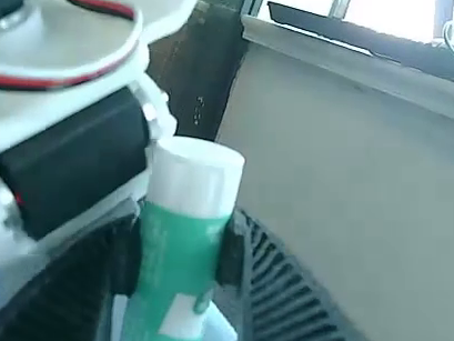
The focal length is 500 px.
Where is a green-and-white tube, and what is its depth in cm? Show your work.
Pixel: (193, 186)
Edges: (141, 263), (214, 279)
Apparent span = sqrt((214 - 141)^2 + (279 - 263)^2) = 75 px
True span ≈ 1.8 cm
Depth = focal length * true span / apparent span = 500 * 1.8 / 75 = 12.0 cm
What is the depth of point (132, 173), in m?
0.121
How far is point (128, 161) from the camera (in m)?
0.119
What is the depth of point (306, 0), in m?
0.728
